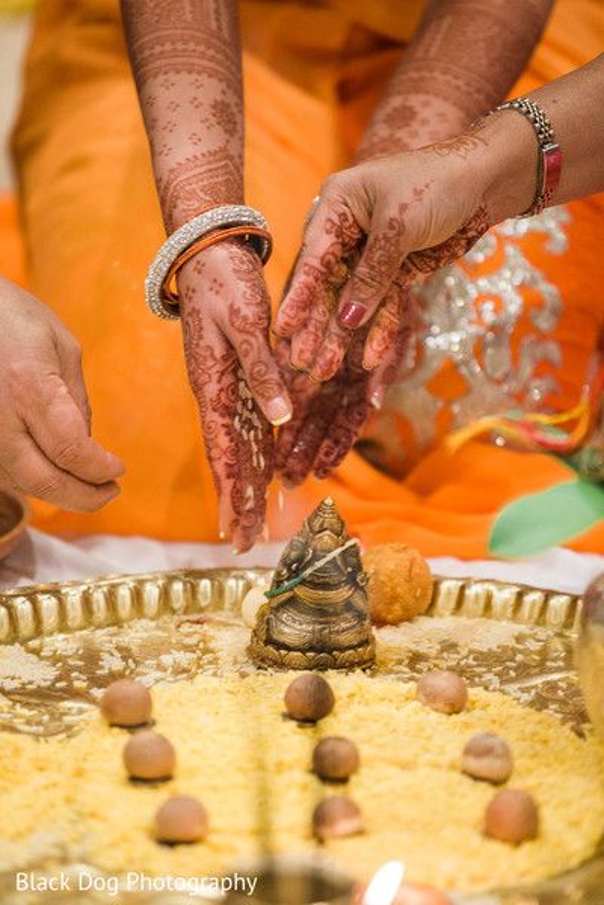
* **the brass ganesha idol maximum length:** 3.0 inches.
